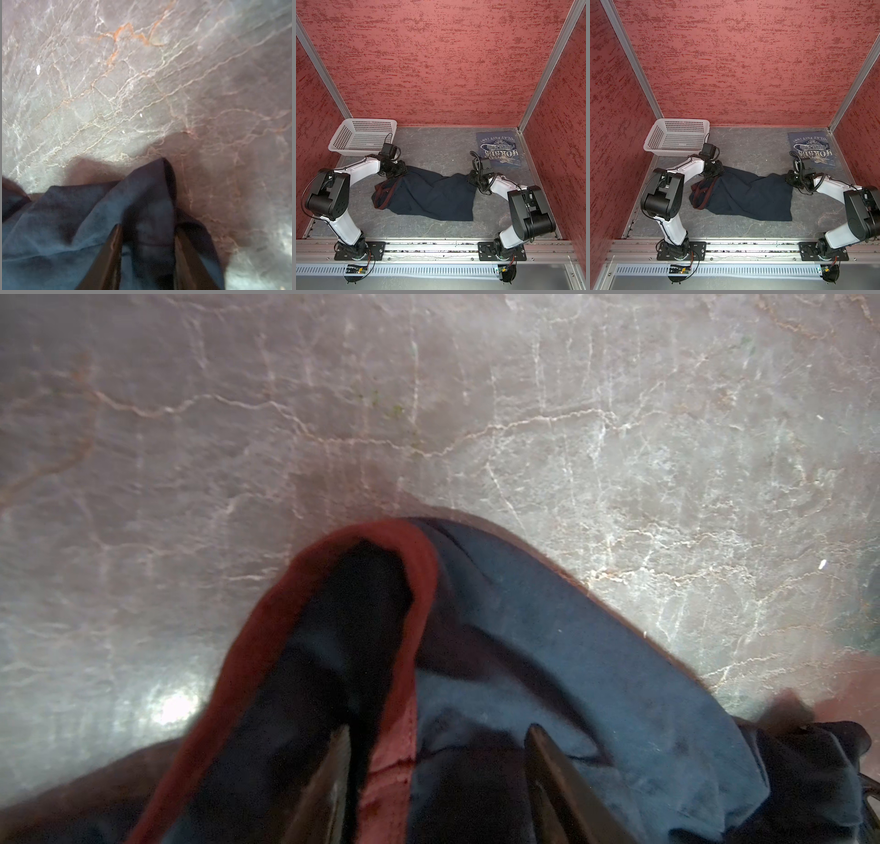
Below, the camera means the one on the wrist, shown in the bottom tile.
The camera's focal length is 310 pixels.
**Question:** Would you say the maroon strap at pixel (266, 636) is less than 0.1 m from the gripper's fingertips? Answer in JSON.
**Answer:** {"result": true}

